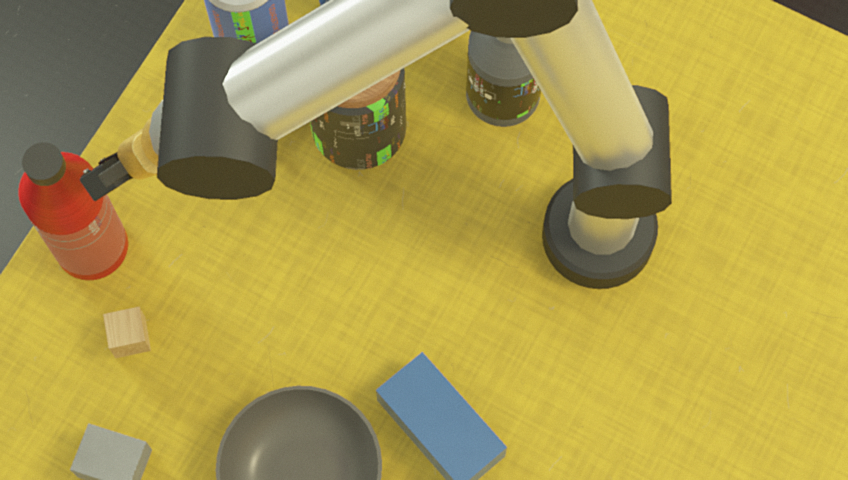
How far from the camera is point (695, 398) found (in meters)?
1.335

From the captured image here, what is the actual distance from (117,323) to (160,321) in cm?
4.4

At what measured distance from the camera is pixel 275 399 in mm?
1308

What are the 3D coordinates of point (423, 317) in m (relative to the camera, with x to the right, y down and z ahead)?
(0.000, 0.065, 1.360)

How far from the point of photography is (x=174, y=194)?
1.398 metres

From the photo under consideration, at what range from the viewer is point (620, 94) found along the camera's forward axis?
1084 millimetres

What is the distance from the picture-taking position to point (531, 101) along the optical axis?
1389 mm

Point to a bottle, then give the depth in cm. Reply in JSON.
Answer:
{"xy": [499, 82], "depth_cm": 133.5}

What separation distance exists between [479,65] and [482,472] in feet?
1.081

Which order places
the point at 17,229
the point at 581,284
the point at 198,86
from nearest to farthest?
the point at 198,86 → the point at 581,284 → the point at 17,229

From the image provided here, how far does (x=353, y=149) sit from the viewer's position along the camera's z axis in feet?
4.450

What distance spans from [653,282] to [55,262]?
19.88 inches

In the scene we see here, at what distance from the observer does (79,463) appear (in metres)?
1.288

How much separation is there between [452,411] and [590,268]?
166 mm

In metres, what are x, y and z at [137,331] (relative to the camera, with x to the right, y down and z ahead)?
(-0.233, 0.074, 1.325)

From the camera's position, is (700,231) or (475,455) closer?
(475,455)

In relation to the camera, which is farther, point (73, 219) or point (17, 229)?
point (17, 229)

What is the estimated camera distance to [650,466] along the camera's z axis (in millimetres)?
1316
